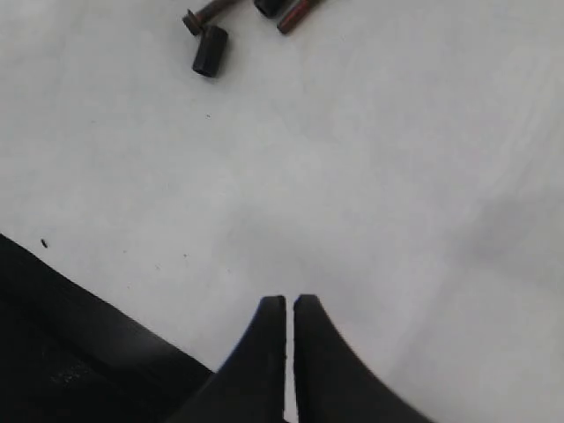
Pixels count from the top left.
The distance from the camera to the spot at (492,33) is 29 cm.
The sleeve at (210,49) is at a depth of 32 cm.
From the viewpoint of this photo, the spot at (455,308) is 28 cm away.
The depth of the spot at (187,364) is 31 cm.
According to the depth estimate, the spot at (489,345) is 27 cm from the camera.
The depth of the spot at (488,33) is 29 cm.
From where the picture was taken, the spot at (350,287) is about 29 cm away.
